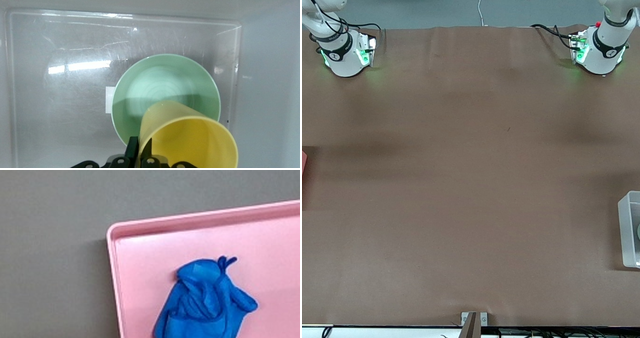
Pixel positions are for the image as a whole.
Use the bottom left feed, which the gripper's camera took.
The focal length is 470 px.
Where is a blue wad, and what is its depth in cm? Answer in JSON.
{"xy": [199, 320], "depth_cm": 61.5}
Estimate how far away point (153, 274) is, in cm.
64.0
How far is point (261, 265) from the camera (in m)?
0.639
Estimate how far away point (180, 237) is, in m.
0.634
